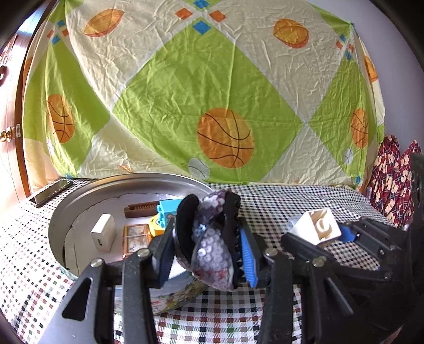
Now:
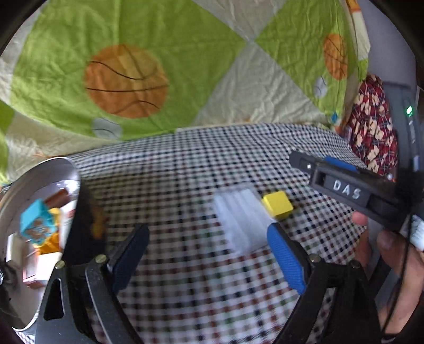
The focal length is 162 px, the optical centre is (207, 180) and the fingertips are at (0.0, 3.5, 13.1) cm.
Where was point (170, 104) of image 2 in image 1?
[251, 163]
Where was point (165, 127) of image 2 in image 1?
[242, 179]
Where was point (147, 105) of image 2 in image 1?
[237, 159]
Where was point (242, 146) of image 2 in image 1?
[296, 199]
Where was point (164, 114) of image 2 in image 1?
[246, 169]
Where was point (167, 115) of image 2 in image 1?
[247, 170]
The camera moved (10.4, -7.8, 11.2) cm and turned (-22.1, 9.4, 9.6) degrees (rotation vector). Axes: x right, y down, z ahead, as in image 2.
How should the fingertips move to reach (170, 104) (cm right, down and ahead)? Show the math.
In image 1: (251, 163)
Lens distortion: too large to triangulate
Depth by eye: about 29.0 cm
Right of the camera: about -7.3 cm
Down from the camera: about -15.0 cm
From the fingertips = (right, down, depth) - fingertips = (-7.3, -15.0, 29.0) - (0.0, 3.5, 13.1) = (-7.3, -18.5, 15.9) cm
Would closing now pinch that exact spot? no
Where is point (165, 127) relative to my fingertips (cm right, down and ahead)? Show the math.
In image 1: (242, 179)
Lens distortion: too large to triangulate
Depth by eye: about 33.3 cm
Right of the camera: about -9.1 cm
Down from the camera: about -11.5 cm
From the fingertips = (right, down, depth) - fingertips = (-9.1, -11.5, 33.3) - (0.0, 3.5, 13.1) = (-9.1, -15.0, 20.2) cm
Would closing now pinch that exact spot? no
